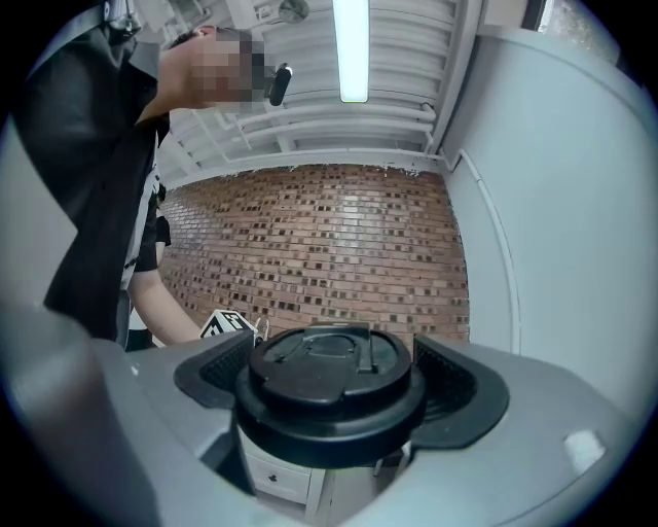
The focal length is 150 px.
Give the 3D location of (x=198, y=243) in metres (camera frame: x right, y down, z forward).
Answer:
(-1.331, -0.163, 1.268)

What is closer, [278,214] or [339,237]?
[339,237]

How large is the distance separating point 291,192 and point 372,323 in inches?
49.05

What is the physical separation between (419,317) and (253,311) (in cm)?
112.2

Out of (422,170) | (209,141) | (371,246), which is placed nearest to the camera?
(371,246)

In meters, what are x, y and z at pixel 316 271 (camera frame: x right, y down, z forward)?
(-0.112, 0.078, 1.053)

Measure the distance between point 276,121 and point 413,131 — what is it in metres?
1.441

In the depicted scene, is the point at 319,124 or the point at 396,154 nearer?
the point at 319,124

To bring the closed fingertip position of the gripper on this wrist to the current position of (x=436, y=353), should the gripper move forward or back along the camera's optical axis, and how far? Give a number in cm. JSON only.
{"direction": "back", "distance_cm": 3.4}

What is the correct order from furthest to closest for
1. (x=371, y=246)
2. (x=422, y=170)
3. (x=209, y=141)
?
(x=209, y=141) → (x=422, y=170) → (x=371, y=246)

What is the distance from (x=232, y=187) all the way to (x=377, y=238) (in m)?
1.613

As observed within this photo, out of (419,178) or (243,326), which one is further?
(419,178)

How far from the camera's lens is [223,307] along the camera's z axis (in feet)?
3.377

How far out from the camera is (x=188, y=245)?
50.45 inches

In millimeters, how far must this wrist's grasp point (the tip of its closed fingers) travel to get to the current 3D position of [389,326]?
934

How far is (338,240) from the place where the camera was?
3.653ft

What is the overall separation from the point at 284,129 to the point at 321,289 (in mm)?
1511

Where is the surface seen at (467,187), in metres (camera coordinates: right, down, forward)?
(1.033, -0.552, 0.908)

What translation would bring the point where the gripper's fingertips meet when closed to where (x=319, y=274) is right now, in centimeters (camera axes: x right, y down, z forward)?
(-8.3, 4.5, 93.7)

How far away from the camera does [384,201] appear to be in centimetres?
119.4

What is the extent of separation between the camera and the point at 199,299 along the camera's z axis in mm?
1071

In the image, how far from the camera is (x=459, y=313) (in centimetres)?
85.5

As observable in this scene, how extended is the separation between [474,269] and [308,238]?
1211 millimetres

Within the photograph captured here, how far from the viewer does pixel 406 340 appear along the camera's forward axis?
850 mm

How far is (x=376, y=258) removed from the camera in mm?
1041

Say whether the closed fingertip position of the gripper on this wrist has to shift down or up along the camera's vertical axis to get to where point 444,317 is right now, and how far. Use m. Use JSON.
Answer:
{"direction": "down", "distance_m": 0.328}

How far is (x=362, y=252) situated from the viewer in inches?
41.92
